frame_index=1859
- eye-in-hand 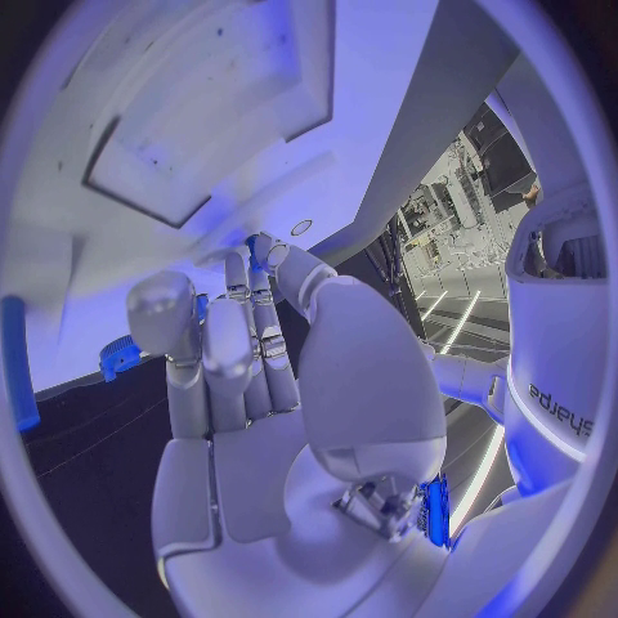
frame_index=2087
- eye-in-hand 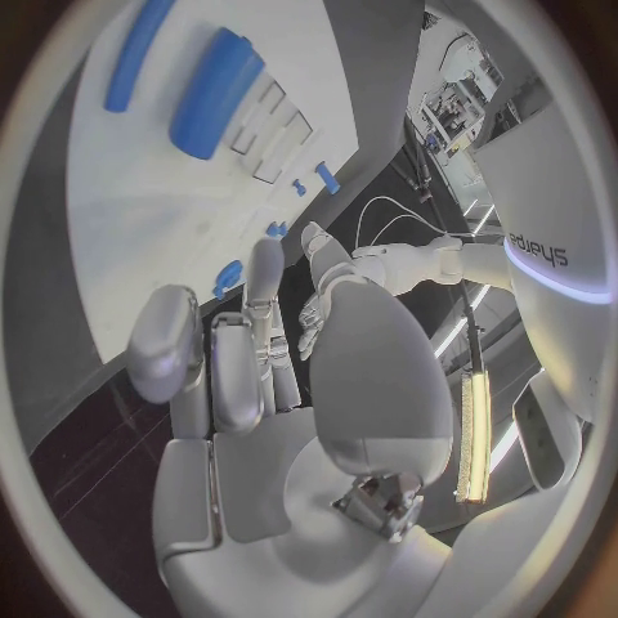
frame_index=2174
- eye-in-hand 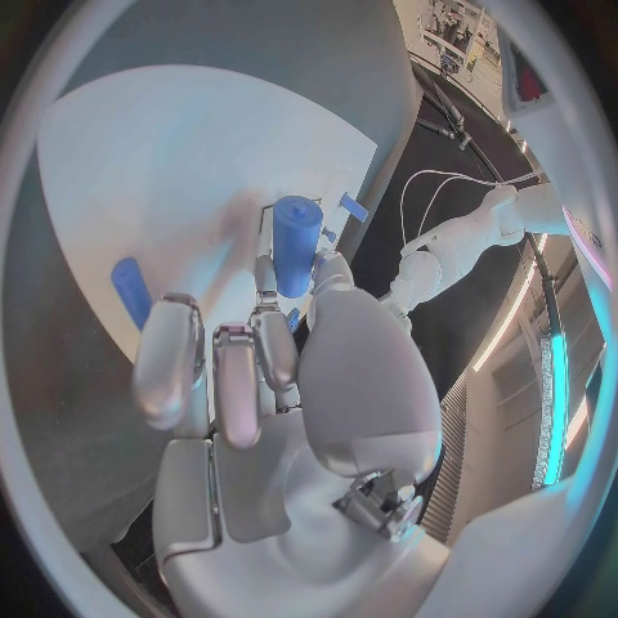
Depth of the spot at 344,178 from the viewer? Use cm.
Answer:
21.1 cm from the camera.
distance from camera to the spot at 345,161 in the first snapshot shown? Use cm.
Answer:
Around 10.2 cm.
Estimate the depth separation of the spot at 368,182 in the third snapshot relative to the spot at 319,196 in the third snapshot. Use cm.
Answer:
Looks like 15.3 cm.
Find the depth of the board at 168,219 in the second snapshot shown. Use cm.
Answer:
It's about 12.1 cm away.
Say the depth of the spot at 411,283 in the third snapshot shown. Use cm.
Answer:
Approximately 30.8 cm.
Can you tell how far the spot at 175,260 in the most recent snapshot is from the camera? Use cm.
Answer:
Maybe 8.3 cm.
